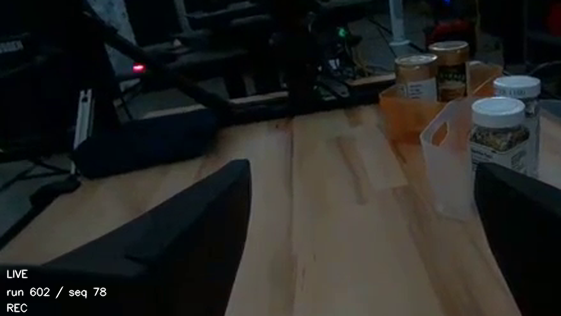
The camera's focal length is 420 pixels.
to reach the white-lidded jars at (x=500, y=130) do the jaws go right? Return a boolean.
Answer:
True
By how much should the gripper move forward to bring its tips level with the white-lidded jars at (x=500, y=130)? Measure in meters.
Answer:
0.229 m
